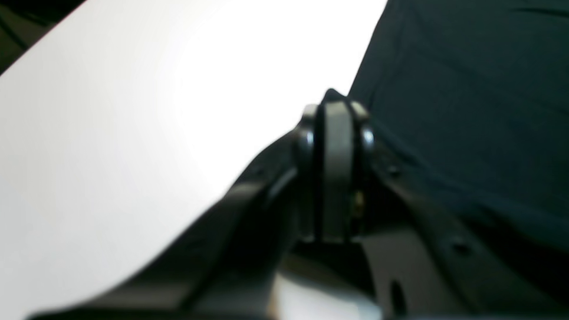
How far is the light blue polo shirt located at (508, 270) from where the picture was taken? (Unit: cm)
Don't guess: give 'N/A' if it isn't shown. N/A
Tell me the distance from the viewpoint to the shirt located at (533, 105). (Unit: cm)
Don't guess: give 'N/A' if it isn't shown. The shirt located at (533, 105) sits about 25.7 centimetres away.
